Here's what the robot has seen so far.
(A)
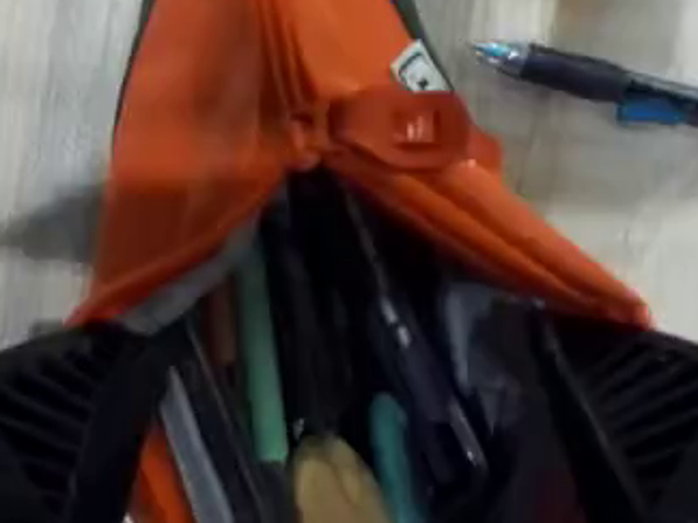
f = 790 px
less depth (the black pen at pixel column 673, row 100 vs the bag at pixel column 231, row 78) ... bag
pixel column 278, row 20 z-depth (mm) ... 192
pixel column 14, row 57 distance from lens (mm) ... 241
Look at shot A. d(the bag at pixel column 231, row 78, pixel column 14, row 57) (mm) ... 87
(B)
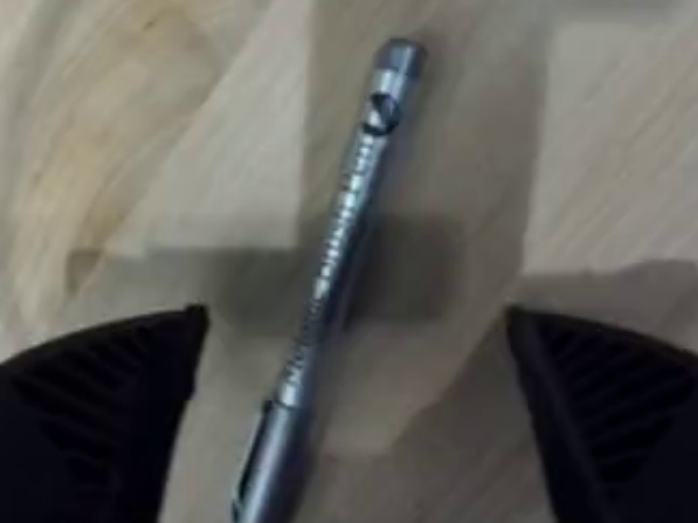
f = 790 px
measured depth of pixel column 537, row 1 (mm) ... 191
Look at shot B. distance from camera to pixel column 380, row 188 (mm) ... 203
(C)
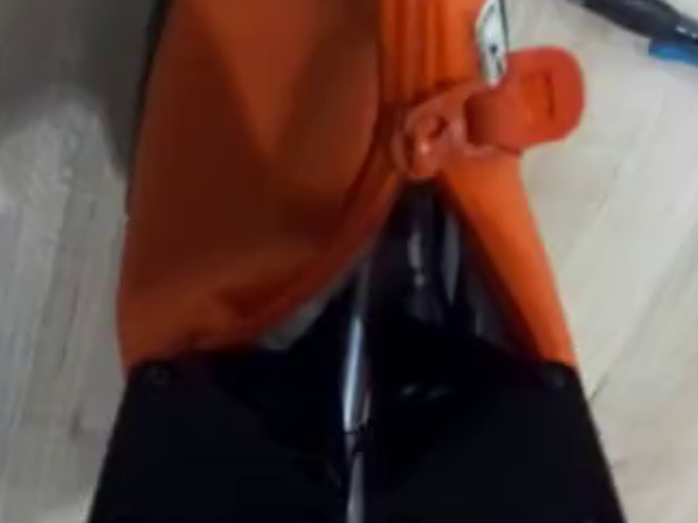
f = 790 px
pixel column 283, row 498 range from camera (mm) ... 125
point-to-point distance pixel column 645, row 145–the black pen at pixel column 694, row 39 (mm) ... 38
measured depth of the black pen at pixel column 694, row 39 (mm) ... 256
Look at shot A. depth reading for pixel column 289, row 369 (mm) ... 235
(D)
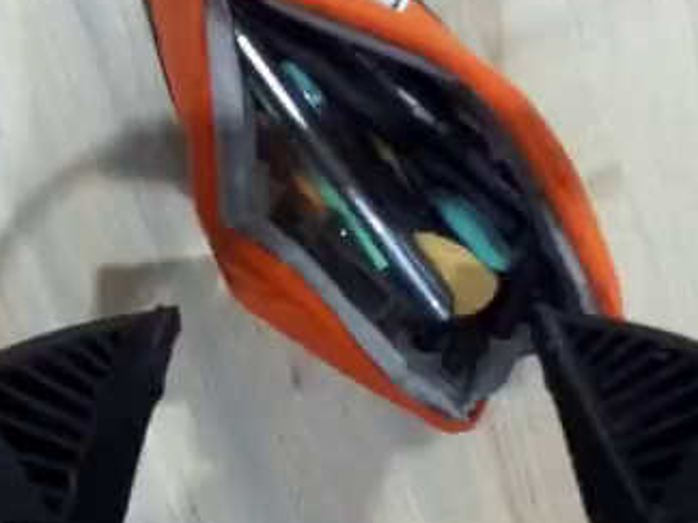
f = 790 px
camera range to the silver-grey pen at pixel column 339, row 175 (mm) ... 300
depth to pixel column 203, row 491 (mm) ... 356
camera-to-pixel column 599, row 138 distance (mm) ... 347
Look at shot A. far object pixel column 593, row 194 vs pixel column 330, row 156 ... pixel column 593, row 194
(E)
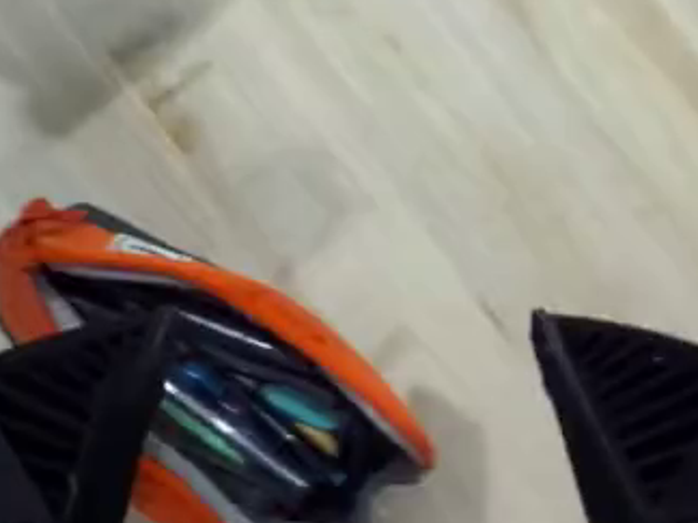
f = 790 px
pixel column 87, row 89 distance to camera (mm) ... 438
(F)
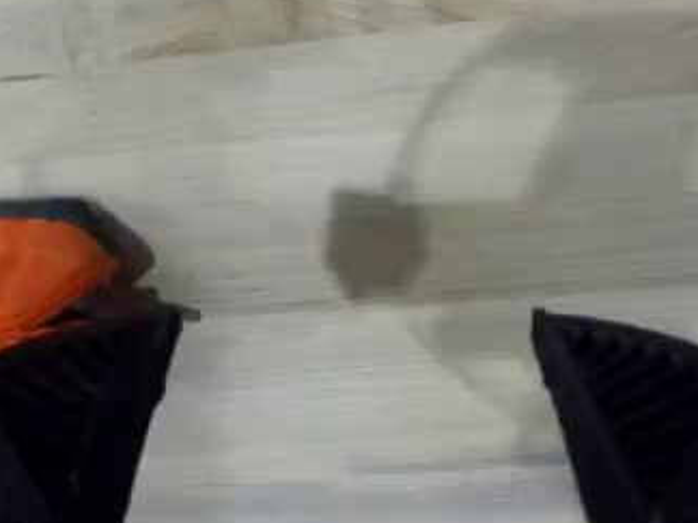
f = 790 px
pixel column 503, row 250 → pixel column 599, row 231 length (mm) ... 47
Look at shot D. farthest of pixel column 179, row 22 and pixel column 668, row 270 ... pixel column 668, row 270
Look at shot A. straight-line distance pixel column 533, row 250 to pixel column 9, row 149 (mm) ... 165
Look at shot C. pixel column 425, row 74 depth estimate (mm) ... 142
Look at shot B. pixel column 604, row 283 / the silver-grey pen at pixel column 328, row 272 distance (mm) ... 72
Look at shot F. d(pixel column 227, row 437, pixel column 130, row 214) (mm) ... 132
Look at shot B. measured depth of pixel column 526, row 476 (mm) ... 218
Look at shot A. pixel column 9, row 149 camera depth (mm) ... 243
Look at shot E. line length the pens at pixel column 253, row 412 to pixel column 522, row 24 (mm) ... 296
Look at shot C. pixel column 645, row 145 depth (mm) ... 277
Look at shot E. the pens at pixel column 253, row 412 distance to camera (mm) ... 387
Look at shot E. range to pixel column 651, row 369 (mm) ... 152
